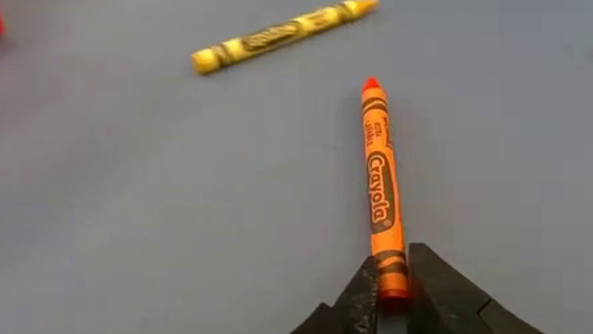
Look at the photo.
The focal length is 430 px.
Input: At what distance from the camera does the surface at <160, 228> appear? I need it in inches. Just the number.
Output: 5.1
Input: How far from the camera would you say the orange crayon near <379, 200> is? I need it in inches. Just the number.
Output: 4.5
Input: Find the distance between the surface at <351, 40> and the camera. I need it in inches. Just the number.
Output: 7.6
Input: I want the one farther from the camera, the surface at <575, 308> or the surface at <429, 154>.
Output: surface at <429, 154>
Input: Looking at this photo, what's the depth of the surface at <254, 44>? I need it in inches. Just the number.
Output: 7.2
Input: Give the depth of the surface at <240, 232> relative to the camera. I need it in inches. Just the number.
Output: 4.9
